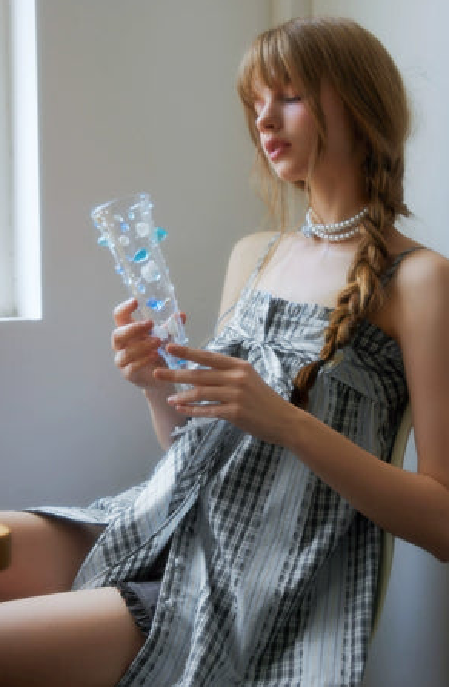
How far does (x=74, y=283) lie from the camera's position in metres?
1.61

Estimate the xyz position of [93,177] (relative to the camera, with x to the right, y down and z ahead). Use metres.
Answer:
(-0.23, -0.29, 1.62)

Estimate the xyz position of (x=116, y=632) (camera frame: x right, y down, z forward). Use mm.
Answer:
(-124, 332, 1081)

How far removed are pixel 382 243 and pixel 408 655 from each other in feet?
2.47

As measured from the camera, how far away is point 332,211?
1.34 metres

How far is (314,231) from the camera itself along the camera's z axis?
1376 mm

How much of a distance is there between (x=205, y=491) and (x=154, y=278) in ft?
1.00

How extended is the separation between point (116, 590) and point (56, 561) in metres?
0.17

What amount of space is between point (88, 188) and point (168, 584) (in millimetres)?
756

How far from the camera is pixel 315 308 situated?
1.26 meters

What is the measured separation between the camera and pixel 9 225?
1690 mm

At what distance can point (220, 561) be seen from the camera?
3.82 ft

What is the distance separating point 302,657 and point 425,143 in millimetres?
847

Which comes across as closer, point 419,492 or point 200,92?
point 419,492

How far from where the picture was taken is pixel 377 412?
1.22m

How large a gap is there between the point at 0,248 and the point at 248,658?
90 cm

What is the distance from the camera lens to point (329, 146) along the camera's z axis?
1.28 meters

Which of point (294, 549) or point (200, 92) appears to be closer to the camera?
point (294, 549)

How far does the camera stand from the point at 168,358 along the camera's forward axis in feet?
3.58

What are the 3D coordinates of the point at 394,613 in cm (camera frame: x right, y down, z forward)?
(30, 47, 161)

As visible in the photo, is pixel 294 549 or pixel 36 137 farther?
pixel 36 137
